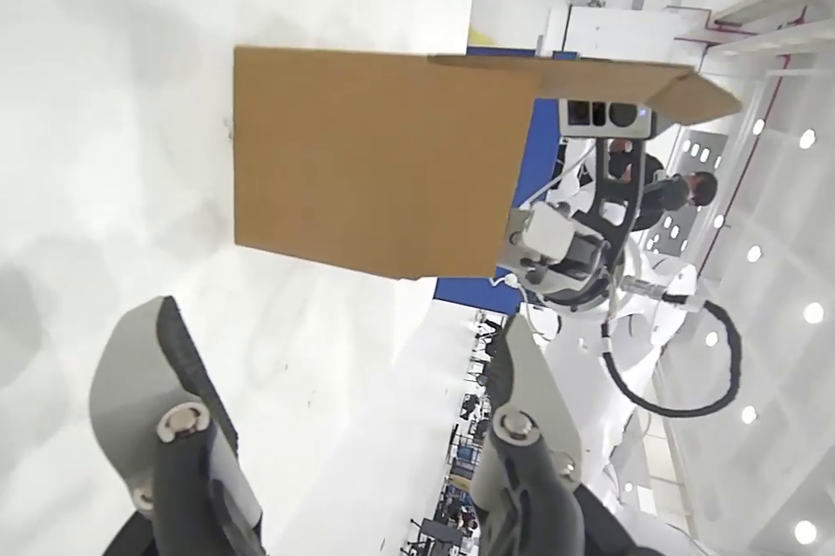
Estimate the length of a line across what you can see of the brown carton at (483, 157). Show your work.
Actual span ≈ 7.5 cm
Endpoints: (479, 276), (488, 58)
Apparent span = √((488 - 479)² + (276 - 58)²) = 218 px
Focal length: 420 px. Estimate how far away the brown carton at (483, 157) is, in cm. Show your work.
Depth = focal length × actual span / apparent span = 420 × 7.5 / 218 = 14.4 cm
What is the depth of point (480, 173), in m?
0.151
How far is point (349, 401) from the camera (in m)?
0.390
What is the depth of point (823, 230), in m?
5.064
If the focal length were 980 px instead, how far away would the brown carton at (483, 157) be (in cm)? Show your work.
Depth = focal length × actual span / apparent span = 980 × 7.5 / 218 = 33.7 cm
